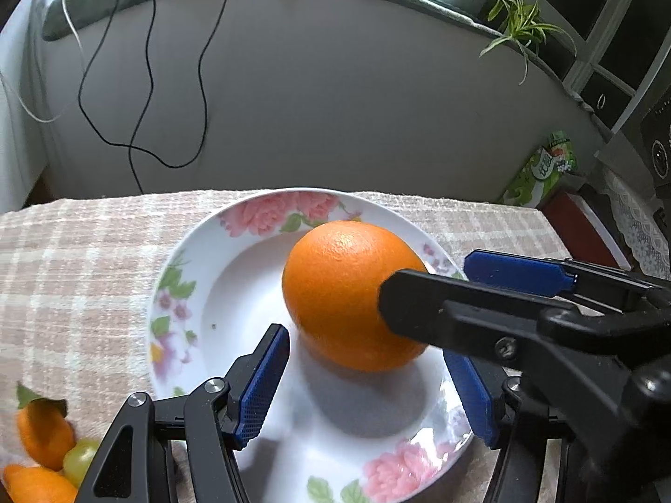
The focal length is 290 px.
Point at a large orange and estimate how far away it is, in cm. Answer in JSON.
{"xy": [335, 273], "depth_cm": 9.9}
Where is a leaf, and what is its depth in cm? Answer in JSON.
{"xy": [319, 491], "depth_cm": 8.3}
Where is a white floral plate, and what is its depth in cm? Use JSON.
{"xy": [345, 443], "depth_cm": 11.3}
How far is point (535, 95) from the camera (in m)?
0.521
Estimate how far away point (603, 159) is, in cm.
74.2
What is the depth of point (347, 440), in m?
0.115
